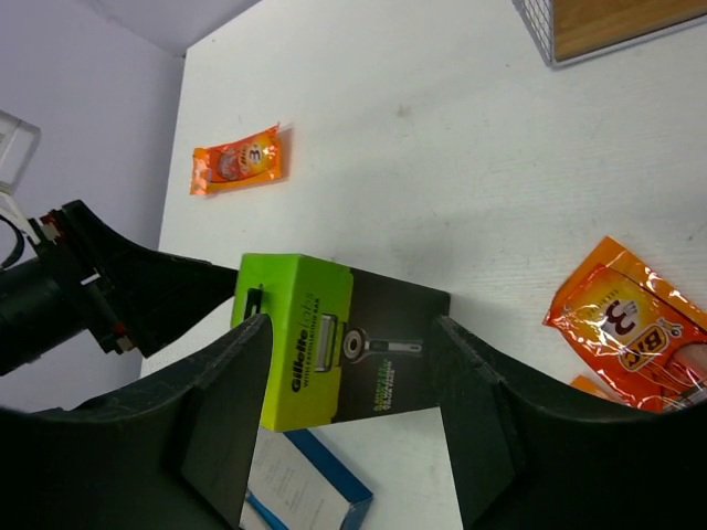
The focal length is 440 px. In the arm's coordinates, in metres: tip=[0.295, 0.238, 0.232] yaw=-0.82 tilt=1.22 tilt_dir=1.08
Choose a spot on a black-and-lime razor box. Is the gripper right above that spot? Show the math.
Black-and-lime razor box: pixel (349, 326)
Where the gripper would land: (554, 342)
Gap right in the picture ≈ -0.080 m
Gap up in the picture ≈ 0.008 m
Picture right, in the arm's axes = (cos(yaw), sin(yaw)) = (cos(-0.82), sin(-0.82)) = (0.682, -0.731)
Picture up, in the arm's axes = (-sin(yaw), cos(yaw)) = (0.731, 0.682)
Move = gap right × picture right + gap up × picture up = -0.080 × (0.682, -0.731) + 0.008 × (0.731, 0.682) = (-0.049, 0.064) m
Target = tip + move = (0.295, 0.238) + (-0.049, 0.064) = (0.246, 0.302) m
Distance to move = √((-0.049)² + 0.064²) = 0.081 m
Lined up (within 0.02 m)? 0.081 ≥ 0.02, so no
